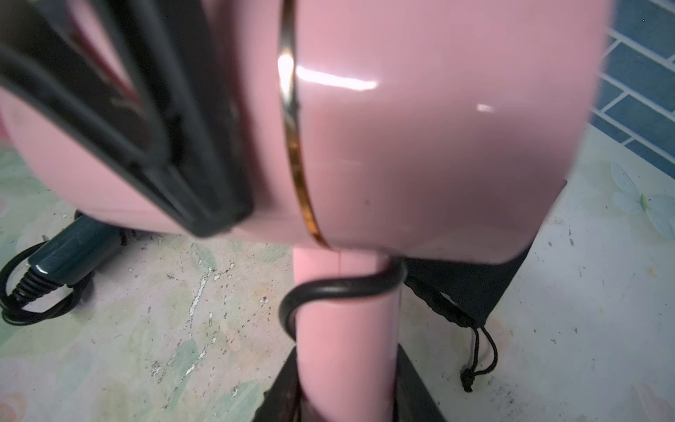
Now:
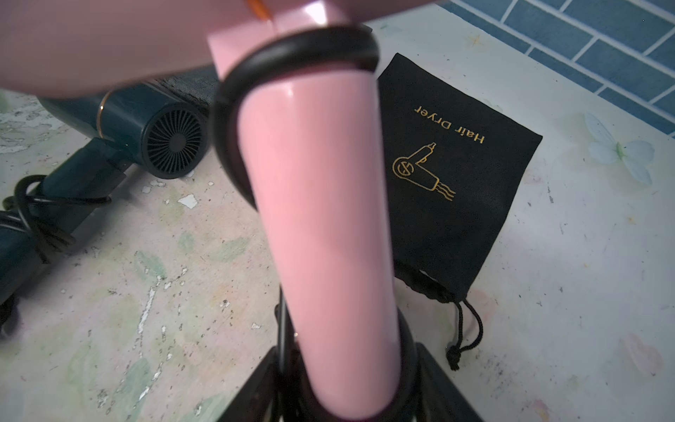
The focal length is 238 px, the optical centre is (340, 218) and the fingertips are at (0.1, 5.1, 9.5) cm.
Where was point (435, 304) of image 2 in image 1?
[453, 327]
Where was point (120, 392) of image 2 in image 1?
[170, 365]
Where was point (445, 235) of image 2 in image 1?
[468, 264]
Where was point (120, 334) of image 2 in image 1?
[174, 314]
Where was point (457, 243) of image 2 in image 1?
[479, 273]
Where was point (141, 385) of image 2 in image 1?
[188, 362]
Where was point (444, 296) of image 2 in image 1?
[464, 320]
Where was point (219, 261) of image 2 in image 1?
[262, 261]
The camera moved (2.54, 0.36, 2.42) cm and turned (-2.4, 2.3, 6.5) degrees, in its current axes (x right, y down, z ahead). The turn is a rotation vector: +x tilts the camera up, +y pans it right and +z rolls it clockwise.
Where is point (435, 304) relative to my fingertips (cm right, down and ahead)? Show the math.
In image 1: (453, 327)
Lens distortion: small
Without the rotation = (453, 327) rotated by (2.4, -2.3, -6.5) degrees = (450, 301)
Shift in x = 450 - 435 = 15 px
Pixels from centre = 450 - 340 = 110 px
Depth = (focal length × move right - pixels from centre × move ahead) / shift = (238 × 2.54 - 110 × 2.42) / 15 = (604.52 - 266.2) / 15 = 338.32 / 15 = 22.6 cm
Right of the camera ≈ 9.0 cm
Down from the camera ≈ 7.6 cm
From the fingertips = (right, down, depth) - fingertips = (9.0, 7.6, 22.6) - (0.1, 5.1, 9.5) = (8.9, 2.5, 13.1) cm
Would closing now pinch that exact spot? no
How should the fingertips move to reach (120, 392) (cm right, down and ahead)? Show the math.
In image 1: (170, 365)
Lens distortion: small
Without the rotation = (170, 365) rotated by (2.4, -2.3, -6.5) degrees = (177, 374)
Shift in x = 177 - 120 = 57 px
Pixels from centre = 177 - 340 = -163 px
Depth = (focal length × move right - pixels from centre × move ahead) / shift = (238 × 2.54 - (-163) × 2.42) / 57 = (604.52 - (-394.46)) / 57 = 998.98 / 57 = 17.5 cm
Right of the camera ≈ -16.3 cm
Down from the camera ≈ 12.0 cm
From the fingertips = (right, down, depth) - fingertips = (-16.3, 12.0, 17.5) - (0.1, 5.1, 9.5) = (-16.4, 6.9, 8.0) cm
Would closing now pinch that exact spot? no
